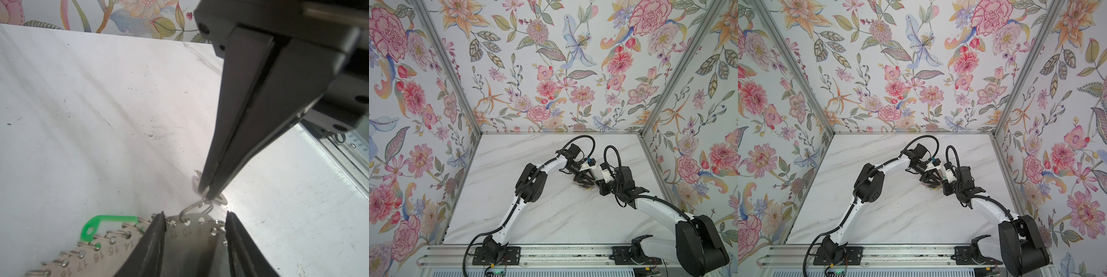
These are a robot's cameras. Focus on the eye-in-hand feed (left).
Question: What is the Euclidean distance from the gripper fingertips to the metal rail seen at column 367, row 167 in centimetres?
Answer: About 36 cm.

